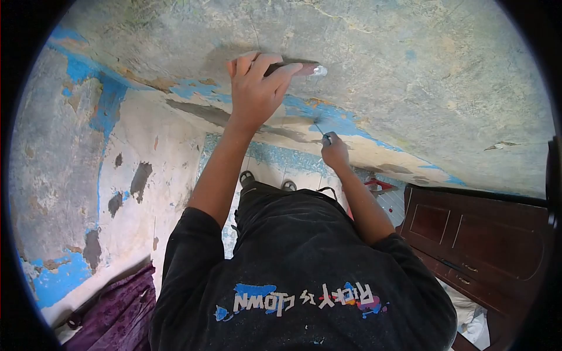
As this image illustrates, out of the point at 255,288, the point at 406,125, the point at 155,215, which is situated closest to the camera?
the point at 255,288

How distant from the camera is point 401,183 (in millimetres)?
1557

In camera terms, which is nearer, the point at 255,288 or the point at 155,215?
the point at 255,288

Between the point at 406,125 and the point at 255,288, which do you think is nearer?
the point at 255,288

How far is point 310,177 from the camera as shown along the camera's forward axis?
57.98 inches

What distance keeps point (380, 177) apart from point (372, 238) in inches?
53.87

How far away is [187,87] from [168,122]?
0.523m

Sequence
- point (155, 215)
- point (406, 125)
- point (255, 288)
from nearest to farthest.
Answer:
point (255, 288), point (406, 125), point (155, 215)

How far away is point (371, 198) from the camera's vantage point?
0.407 meters

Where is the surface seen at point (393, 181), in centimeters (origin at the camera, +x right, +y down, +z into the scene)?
(107.5, -0.8, 155.3)

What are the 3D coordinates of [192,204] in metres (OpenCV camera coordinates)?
(-0.172, 0.041, 0.303)

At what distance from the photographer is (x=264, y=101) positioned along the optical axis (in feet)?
0.818

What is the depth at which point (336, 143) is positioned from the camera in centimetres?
49.2

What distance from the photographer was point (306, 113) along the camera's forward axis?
52.7cm

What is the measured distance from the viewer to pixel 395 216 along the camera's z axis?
106.7cm

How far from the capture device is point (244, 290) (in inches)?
7.43

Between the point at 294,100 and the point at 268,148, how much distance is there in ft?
3.326

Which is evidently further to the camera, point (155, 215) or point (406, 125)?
point (155, 215)

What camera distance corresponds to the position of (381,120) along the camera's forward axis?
1.355 ft

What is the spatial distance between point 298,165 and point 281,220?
3.831 ft

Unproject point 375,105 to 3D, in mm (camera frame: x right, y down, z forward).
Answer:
(209, -177, 351)

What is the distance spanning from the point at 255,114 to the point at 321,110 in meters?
0.272

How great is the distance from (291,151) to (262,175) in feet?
1.021
